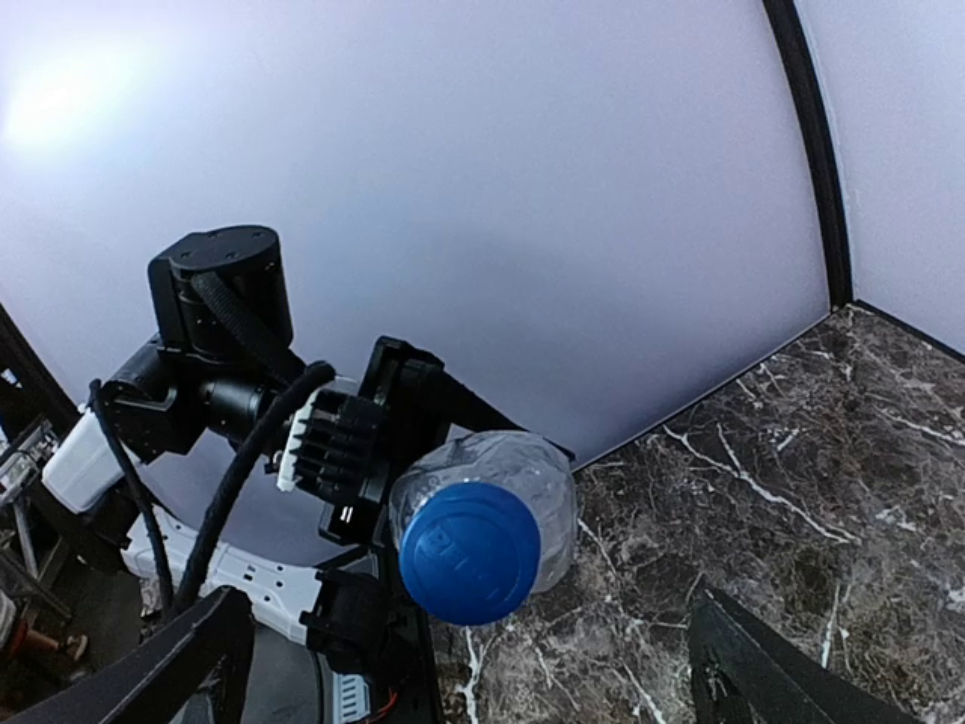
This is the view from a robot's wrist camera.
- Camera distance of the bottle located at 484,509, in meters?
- About 0.10 meters.
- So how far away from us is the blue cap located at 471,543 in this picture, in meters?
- 0.10 meters.
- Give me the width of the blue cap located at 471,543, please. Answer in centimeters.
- That'd be about 3 centimeters.
